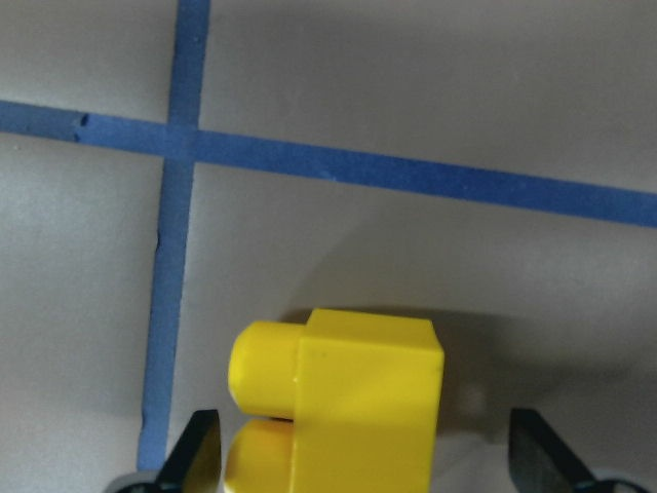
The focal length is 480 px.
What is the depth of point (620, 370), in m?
0.148
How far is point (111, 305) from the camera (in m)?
0.159
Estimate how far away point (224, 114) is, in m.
0.149
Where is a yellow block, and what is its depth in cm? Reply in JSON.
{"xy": [359, 411], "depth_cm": 12.3}
